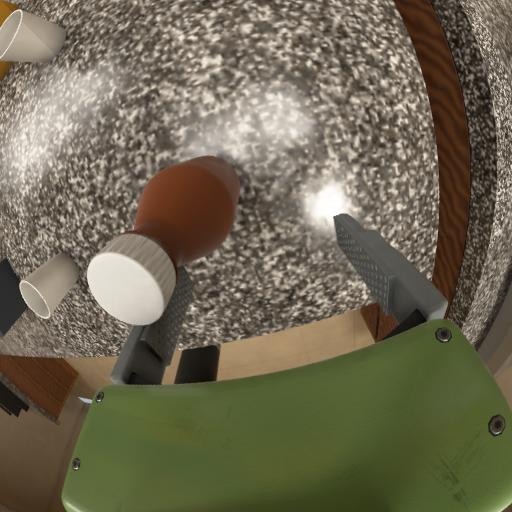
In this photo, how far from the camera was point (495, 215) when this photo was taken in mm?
235

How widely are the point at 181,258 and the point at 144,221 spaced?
2.6 cm

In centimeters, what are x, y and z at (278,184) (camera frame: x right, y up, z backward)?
(2.4, 7.6, -22.8)

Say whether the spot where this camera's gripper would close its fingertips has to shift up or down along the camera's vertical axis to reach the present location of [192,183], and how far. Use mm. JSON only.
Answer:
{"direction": "up", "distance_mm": 40}

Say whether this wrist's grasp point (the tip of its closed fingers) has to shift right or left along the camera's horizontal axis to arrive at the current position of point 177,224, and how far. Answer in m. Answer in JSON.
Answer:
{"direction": "left", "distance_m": 0.040}

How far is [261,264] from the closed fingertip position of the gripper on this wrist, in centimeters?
13.0

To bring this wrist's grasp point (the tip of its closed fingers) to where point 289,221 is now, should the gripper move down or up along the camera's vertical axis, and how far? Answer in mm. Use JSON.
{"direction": "up", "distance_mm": 37}

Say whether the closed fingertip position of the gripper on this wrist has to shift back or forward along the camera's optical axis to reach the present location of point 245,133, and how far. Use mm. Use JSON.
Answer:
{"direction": "forward", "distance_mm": 55}

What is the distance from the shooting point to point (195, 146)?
20.6cm

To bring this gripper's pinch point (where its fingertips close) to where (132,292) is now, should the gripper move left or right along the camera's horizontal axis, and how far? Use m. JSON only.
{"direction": "left", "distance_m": 0.046}

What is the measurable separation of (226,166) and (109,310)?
0.513ft

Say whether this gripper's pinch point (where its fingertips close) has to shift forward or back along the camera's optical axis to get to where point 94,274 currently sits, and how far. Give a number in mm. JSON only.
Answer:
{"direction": "back", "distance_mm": 80}

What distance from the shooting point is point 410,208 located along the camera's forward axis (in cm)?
23.9

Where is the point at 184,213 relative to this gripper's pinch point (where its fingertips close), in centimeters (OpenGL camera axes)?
(-3.8, 2.0, 3.9)

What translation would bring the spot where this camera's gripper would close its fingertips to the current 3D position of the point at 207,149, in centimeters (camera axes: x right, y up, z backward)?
(-5.2, 10.8, -6.2)

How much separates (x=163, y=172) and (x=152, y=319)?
9.4 centimetres

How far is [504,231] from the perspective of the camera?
0.250 metres

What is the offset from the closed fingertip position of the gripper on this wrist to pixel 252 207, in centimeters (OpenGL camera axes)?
(-0.6, 5.1, -9.4)

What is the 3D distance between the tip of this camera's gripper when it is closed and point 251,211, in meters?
0.108

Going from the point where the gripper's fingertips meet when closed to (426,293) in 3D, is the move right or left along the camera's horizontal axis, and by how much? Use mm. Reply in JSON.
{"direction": "right", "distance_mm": 55}
